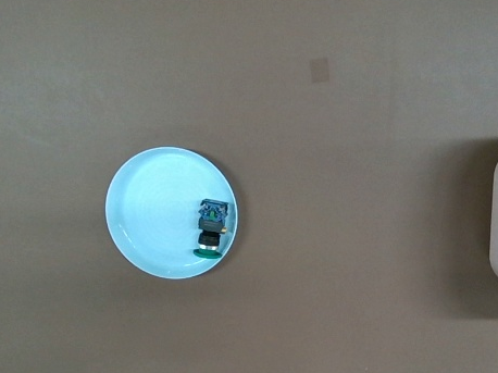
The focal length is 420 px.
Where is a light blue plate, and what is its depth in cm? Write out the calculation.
Location: (158, 189)
Endpoints: (126, 258), (217, 167)
Size in the image = √((217 - 126)² + (258 - 167)²) = 129 px
True size ≈ 18.5 cm
Depth = focal length × true size / size in the image = 420 × 18.5 / 129 = 60.2 cm
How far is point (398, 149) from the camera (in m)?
0.565
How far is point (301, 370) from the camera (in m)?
0.639
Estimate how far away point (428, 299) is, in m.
0.606
